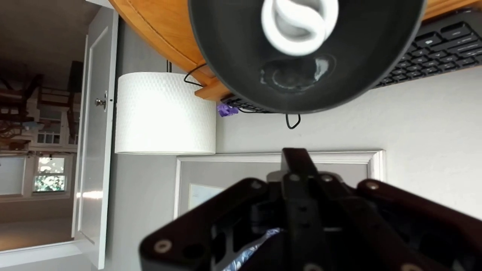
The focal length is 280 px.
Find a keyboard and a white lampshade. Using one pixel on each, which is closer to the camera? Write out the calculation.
Keyboard: at (436, 46), depth ≈ 29.9 cm
White lampshade: at (166, 112), depth ≈ 78.9 cm
Compare the depths: 29.9 < 78.9
Closer to the camera: keyboard
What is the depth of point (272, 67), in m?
0.187
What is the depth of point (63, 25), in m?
2.860
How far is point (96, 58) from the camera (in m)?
2.552
